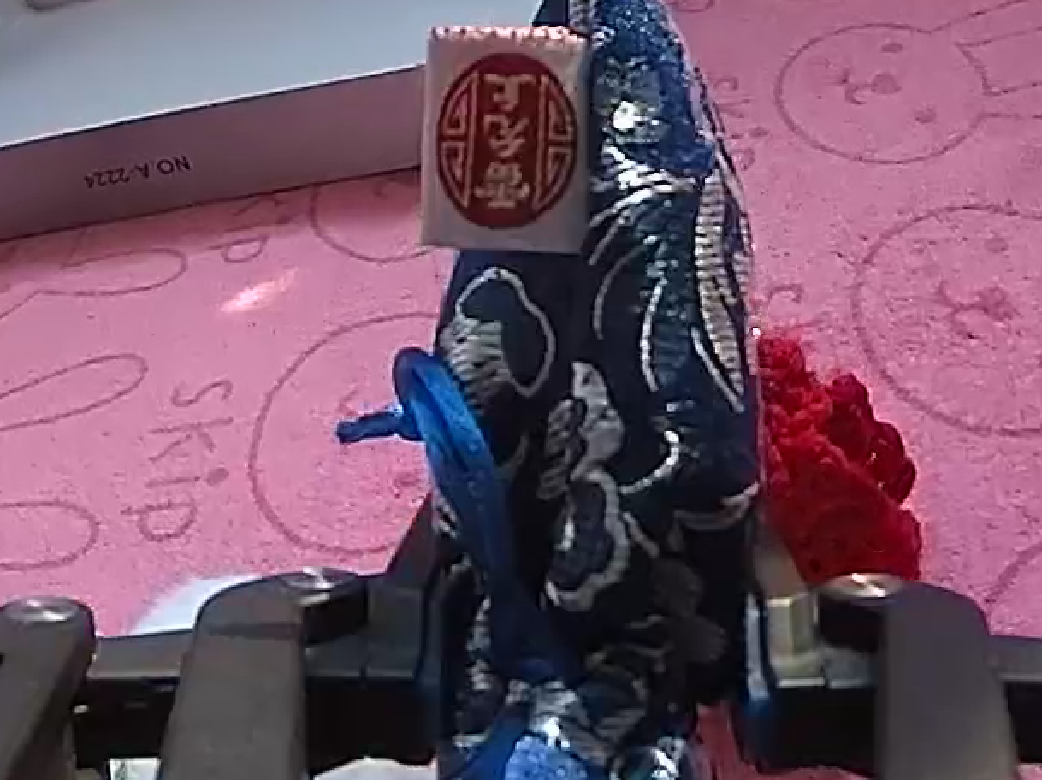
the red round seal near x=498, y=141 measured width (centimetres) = 1.2
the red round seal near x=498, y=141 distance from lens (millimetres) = 107
